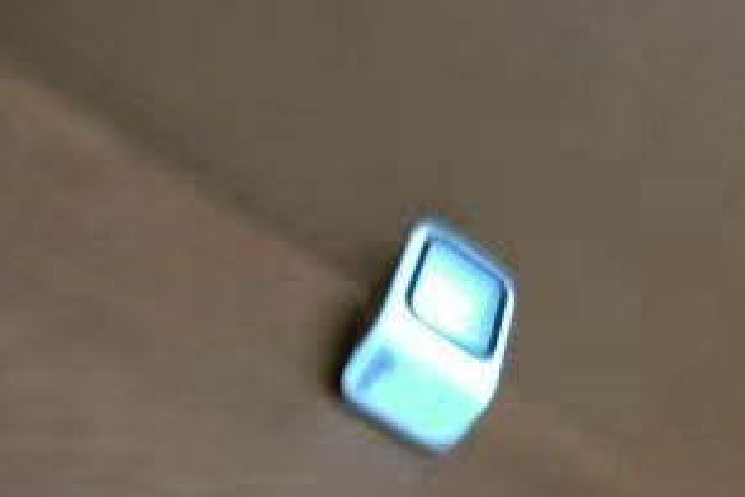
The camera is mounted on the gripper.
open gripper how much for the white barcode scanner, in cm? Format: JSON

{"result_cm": 8.7}

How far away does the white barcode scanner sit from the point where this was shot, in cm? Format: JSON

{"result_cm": 50.8}

